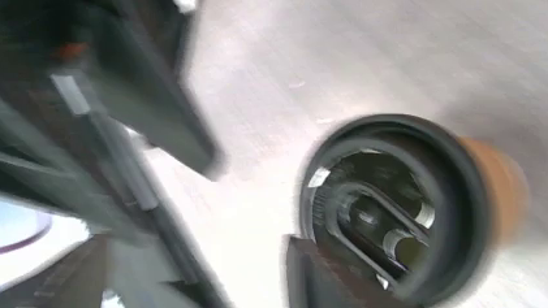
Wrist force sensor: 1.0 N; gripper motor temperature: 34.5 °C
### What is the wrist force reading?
The wrist force sensor reads 1.0 N.

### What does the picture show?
A blurry close-up of a pale grey surface with a round, dark-rimmed object that has an orange-brown side, and dark gripper parts at the left and bottom.

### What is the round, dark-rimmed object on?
It is on a pale grey surface.

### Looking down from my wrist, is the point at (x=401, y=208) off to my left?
no

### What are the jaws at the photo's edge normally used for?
gripping and holding objects

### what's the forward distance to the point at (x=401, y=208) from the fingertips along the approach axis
1.6 in

